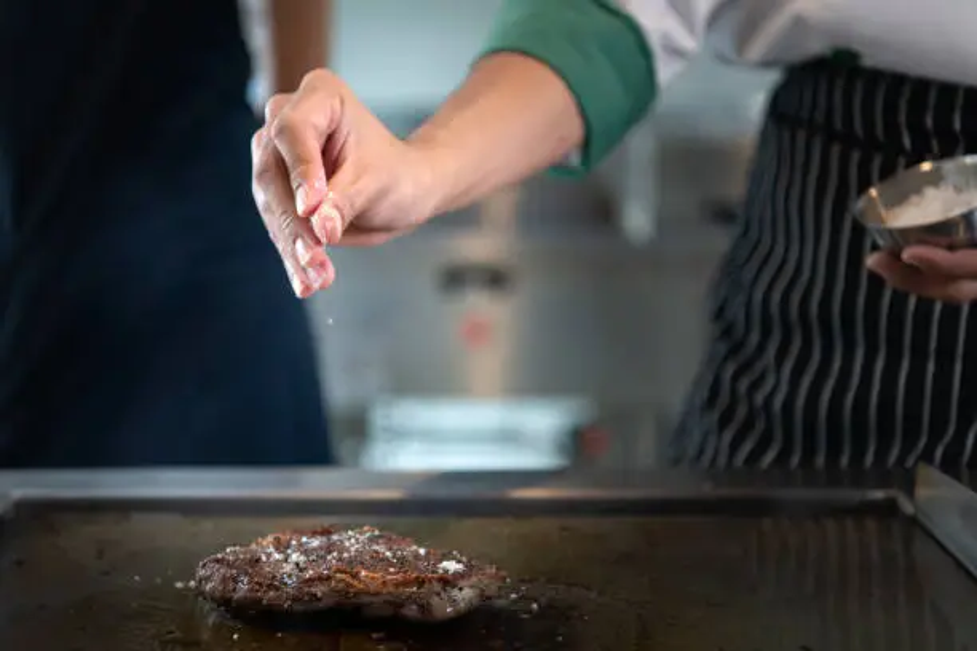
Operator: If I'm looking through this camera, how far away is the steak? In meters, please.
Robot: The distance between the lens and the steak is 1.36 m.
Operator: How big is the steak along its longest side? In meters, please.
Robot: Physically, the steak is about 0.20 m in length.
